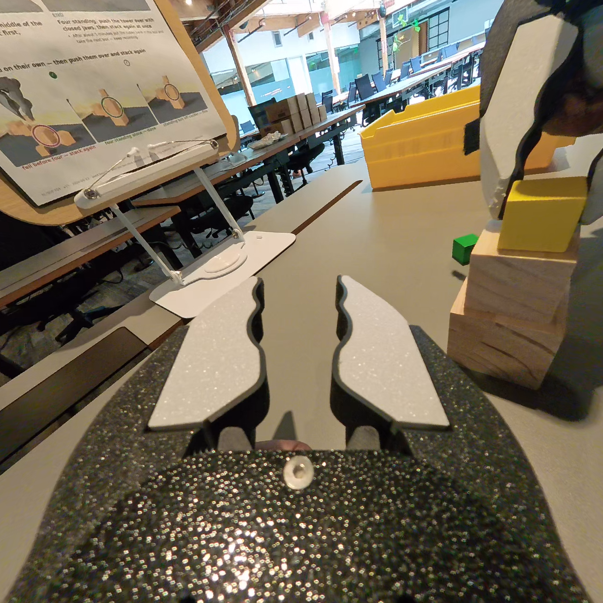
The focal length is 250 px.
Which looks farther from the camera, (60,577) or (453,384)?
(453,384)

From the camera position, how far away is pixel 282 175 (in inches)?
98.18

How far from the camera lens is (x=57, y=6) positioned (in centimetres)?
28.5

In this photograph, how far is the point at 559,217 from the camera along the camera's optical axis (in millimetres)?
108

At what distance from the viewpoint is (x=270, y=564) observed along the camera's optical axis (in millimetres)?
39

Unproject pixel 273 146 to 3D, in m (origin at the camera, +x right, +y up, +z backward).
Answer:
(-0.236, 1.304, -2.123)

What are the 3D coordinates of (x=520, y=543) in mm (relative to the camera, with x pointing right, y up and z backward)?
(39, -43, -45)

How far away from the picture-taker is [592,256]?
22.0 cm

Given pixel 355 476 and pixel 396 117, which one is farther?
pixel 396 117

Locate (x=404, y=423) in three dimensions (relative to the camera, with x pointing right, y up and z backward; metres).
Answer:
(0.026, -0.031, -0.063)

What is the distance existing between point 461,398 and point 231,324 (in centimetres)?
7.6

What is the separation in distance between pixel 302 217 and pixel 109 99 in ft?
1.049

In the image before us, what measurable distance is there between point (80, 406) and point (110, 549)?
32.0cm

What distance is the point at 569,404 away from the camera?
0.144m

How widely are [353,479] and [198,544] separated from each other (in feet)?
0.093

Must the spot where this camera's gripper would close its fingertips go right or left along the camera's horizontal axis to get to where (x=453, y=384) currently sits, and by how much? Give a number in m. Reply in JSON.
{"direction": "right", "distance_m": 0.044}

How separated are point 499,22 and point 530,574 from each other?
219mm

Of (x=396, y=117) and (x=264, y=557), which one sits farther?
(x=396, y=117)

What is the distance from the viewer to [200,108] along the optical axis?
390 mm

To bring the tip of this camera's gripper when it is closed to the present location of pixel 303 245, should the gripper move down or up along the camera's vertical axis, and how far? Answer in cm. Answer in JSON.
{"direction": "up", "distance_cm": 7.9}

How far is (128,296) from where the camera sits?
97.46 inches

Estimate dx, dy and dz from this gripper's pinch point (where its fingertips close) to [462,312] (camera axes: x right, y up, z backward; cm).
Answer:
(9.7, -1.6, -0.8)

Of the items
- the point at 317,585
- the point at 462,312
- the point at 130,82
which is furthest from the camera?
the point at 130,82

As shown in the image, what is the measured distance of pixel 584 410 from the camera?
5.51 inches

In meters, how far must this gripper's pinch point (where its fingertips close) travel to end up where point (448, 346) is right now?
0.114

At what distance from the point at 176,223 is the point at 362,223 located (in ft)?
5.851

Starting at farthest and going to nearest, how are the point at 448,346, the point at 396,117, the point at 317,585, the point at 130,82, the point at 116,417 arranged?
the point at 396,117
the point at 130,82
the point at 448,346
the point at 116,417
the point at 317,585
